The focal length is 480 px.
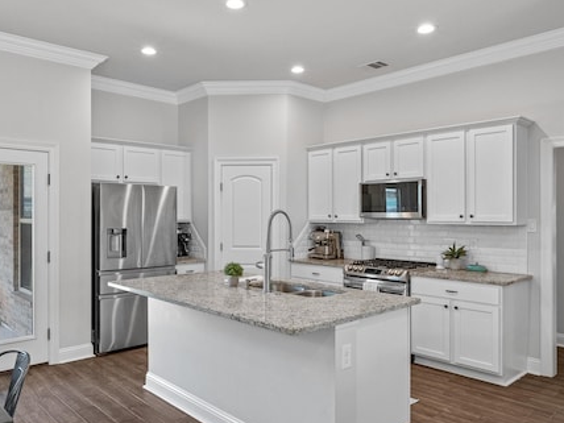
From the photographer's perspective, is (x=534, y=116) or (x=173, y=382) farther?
(x=534, y=116)

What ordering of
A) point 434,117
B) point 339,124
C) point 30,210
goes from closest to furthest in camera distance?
point 30,210 → point 434,117 → point 339,124

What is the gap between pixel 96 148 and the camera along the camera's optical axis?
17.0ft

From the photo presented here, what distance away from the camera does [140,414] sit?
11.1ft

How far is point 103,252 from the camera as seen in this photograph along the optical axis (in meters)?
4.81

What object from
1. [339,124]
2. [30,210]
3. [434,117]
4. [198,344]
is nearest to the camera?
[198,344]

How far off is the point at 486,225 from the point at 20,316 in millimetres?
4451

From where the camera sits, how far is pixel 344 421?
2.52 m

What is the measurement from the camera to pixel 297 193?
5.89 meters

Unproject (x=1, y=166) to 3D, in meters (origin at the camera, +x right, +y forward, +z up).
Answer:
(-2.50, 4.19, 0.40)

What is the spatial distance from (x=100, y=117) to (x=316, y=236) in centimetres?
293

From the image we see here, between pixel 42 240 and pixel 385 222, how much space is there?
3599mm

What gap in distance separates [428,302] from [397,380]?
1.69 metres

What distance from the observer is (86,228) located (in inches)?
185

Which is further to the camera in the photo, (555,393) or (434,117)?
(434,117)

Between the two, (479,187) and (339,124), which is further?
(339,124)

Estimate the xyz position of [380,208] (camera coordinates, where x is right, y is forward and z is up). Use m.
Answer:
(1.05, 5.25, 0.03)

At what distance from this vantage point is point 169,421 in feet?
10.8

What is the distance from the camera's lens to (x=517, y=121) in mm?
4260

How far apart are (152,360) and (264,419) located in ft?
4.50

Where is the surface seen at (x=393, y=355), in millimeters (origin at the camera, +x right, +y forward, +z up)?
(661, 2907, -858)

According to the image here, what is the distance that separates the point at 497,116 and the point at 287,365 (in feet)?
10.9

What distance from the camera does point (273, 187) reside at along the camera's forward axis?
18.7 feet
